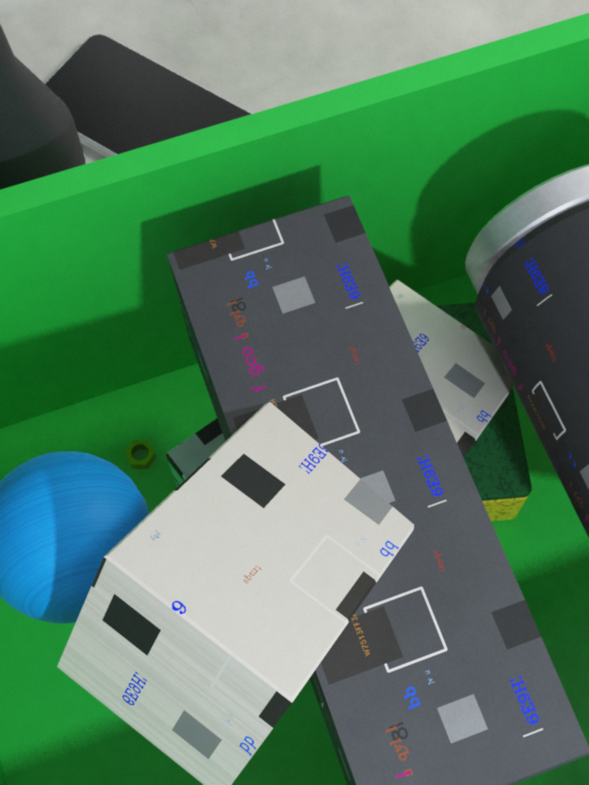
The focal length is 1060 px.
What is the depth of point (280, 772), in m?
0.467
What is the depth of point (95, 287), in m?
0.454
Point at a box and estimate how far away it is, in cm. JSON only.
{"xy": [256, 569], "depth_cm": 31.6}
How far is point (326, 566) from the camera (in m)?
0.327
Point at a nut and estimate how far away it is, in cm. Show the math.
Location: (136, 447)
Endpoints: (133, 440), (147, 468)
Size in pixels = sqrt((147 - 133)**2 + (468 - 440)**2) = 31 px
Real size ~ 1.6 cm
Distance from the camera = focal length * real size / size in pixels = 1060 * 1.6 / 31 = 54.7 cm
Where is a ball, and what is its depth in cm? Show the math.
Location: (61, 530)
Endpoints: (5, 600), (101, 458)
Size in pixels = sqrt((101 - 5)**2 + (600 - 458)**2) = 171 px
Real size ~ 5.7 cm
Distance from the camera = focal length * real size / size in pixels = 1060 * 5.7 / 171 = 35.3 cm
